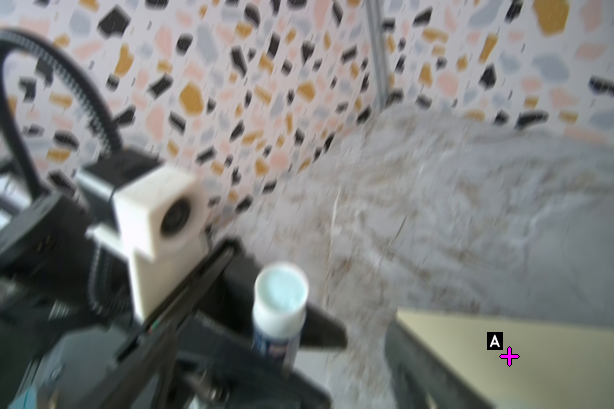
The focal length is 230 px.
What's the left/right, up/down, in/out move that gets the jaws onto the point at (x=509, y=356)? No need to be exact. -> Looks like 278mm right, 193mm down and 105mm forward.
